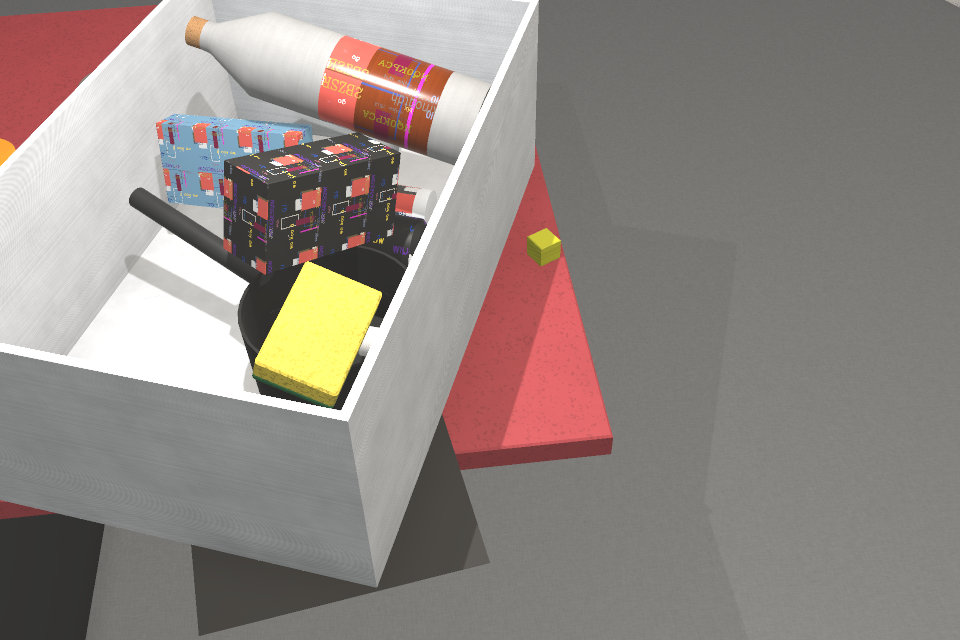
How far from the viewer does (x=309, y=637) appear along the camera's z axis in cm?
168.9

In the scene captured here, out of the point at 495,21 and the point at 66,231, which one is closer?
the point at 66,231

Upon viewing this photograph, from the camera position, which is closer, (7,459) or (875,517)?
(7,459)

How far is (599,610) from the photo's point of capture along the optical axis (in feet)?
5.626

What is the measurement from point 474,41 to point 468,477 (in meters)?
0.985

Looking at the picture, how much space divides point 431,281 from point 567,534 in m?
1.079

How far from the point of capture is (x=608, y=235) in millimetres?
2395

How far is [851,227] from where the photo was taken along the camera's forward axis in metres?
2.400

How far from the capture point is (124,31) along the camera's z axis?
149.6cm

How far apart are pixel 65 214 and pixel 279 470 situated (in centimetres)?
40.9

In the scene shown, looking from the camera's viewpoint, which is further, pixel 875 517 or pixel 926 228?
pixel 926 228

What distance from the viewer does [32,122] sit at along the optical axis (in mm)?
1333

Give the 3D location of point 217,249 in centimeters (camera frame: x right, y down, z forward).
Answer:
(-25.6, -6.9, 98.8)

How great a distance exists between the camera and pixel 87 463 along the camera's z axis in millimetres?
823

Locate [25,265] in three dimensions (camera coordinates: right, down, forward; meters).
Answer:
(-0.424, -0.051, 0.943)

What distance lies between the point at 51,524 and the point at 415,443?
958 mm

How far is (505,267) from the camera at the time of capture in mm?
1119
